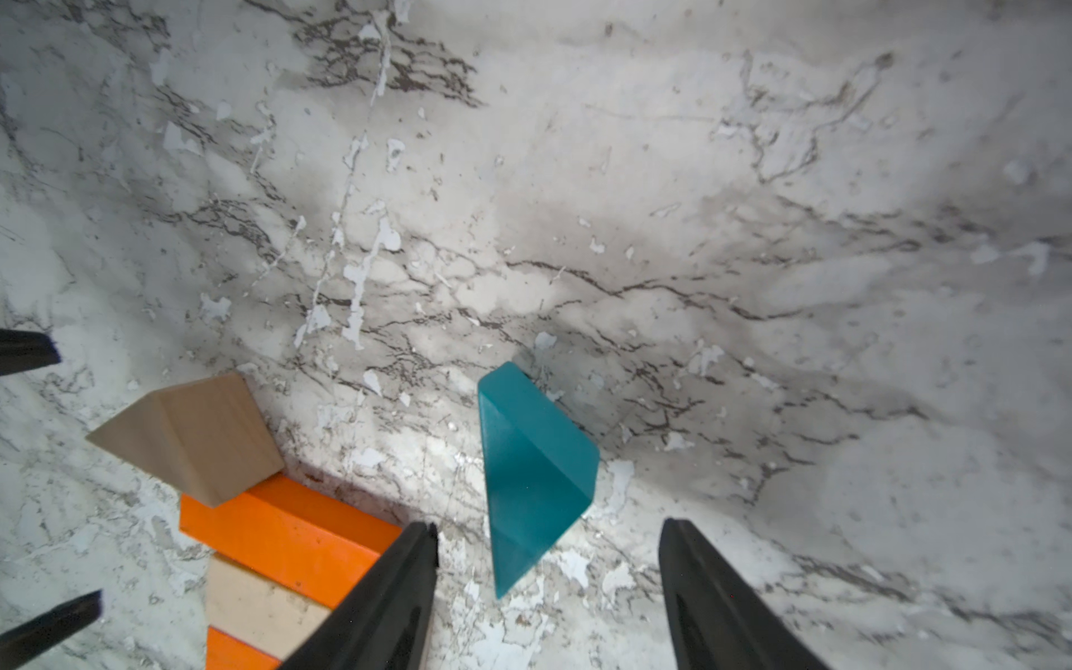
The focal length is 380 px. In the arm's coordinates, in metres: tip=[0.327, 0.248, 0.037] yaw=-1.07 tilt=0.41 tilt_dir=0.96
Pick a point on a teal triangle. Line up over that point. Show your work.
Teal triangle: pixel (533, 469)
Where the gripper would land: (541, 547)
Offset right in the picture ≈ -0.001 m
Offset up in the picture ≈ 0.020 m
Picture right, in the arm's axes = (cos(yaw), sin(yaw)) = (cos(-1.07), sin(-1.07)) = (0.480, -0.877)
Picture up, in the arm's axes = (-sin(yaw), cos(yaw)) = (0.877, 0.480)
Move = offset right * picture right + offset up * picture up = -0.001 * (0.480, -0.877) + 0.020 * (0.877, 0.480) = (0.017, 0.010) m
Target = tip + move = (0.327, 0.248) + (0.017, 0.010) = (0.344, 0.258) m
Distance to move = sqrt(0.017^2 + 0.010^2) = 0.01972 m
Lined up already (within 0.02 m)? 0.01972 < 0.02, so yes
